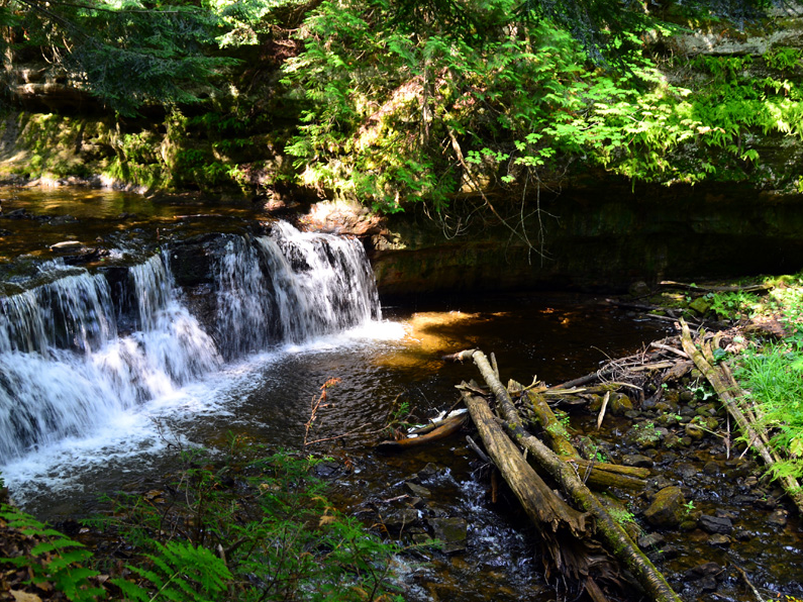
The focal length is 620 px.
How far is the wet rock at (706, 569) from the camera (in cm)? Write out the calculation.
Endpoints: (684, 575), (722, 567)
Actual size ~ 31.4 cm
Size in pixels = sqrt((722 - 684)**2 + (575 - 567)**2) = 39 px
Distance = focal length * actual size / size in pixels = 620 * 31.4 / 39 = 499.2 cm
